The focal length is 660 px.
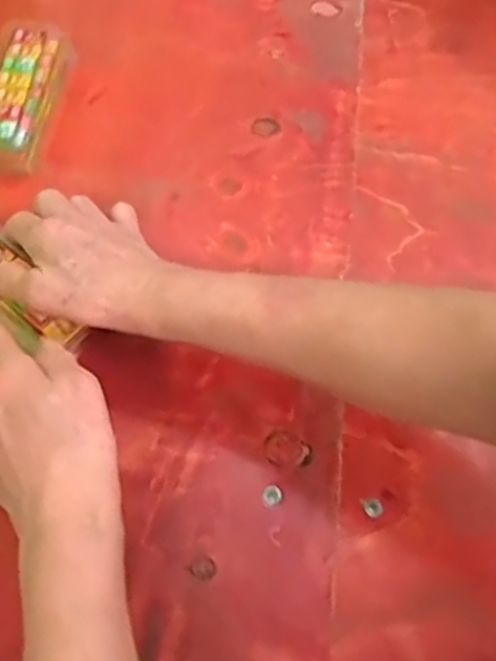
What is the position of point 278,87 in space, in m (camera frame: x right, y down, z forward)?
(0.026, -0.206, 0.553)

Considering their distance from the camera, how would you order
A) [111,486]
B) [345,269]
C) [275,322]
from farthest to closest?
[345,269]
[275,322]
[111,486]

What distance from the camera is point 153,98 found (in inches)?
21.49

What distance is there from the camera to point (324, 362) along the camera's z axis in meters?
0.340

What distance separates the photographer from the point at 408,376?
324mm

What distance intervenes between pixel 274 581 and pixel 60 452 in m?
0.144

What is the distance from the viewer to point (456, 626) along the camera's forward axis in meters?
0.361

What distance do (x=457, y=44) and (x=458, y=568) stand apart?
0.455 m

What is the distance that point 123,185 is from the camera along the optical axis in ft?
1.619

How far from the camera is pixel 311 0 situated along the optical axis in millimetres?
615

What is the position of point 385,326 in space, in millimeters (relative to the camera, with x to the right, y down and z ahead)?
(67, -2, 323)

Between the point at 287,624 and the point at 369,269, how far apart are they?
23.6cm

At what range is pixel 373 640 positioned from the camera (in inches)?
13.99

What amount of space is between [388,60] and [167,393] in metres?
0.365

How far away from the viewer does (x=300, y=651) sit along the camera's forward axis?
352 mm

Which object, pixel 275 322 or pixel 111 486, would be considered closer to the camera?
pixel 111 486

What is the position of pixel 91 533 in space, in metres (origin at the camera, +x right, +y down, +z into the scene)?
(-0.067, 0.087, 0.287)

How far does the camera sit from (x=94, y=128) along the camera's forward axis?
20.61 inches

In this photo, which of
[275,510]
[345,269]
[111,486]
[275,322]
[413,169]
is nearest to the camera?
[111,486]

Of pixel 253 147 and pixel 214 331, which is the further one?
pixel 253 147

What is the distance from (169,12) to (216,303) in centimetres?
37.6

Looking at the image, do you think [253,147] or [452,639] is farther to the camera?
[253,147]

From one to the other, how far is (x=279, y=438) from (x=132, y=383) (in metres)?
0.098
